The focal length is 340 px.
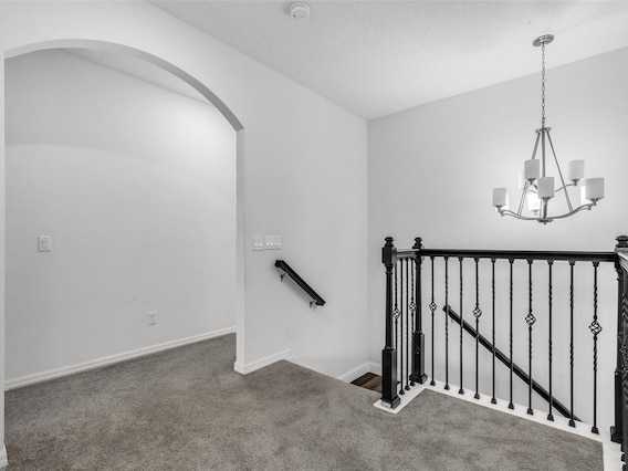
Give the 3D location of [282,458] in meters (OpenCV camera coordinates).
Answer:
(-0.16, 1.09, 1.68)

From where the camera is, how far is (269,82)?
2.98 meters

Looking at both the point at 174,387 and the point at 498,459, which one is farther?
the point at 174,387

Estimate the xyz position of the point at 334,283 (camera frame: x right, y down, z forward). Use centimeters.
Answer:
(22, 53, 378)

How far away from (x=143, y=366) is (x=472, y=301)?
3.16 metres

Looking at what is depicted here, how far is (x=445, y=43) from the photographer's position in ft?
8.71

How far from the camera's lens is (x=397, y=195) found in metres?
4.07

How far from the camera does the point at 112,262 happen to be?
2983mm

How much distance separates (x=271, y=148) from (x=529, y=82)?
2447mm

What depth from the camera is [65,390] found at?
2.38 meters

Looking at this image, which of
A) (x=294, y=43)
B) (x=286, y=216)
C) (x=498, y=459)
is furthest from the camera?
(x=286, y=216)

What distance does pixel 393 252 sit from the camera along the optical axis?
2.27 meters

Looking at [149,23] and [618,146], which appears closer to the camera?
[149,23]

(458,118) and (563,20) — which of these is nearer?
(563,20)

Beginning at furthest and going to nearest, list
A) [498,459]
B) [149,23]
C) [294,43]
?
[294,43] → [149,23] → [498,459]

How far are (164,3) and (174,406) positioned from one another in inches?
101

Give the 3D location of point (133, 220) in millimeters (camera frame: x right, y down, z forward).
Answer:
(-1689, -140, 3130)

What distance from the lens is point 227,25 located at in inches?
94.0

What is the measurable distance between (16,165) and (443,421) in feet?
11.1

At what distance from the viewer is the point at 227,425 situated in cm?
194

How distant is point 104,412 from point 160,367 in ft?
2.54

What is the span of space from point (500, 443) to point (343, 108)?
3354 millimetres

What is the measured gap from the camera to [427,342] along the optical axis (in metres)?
3.84
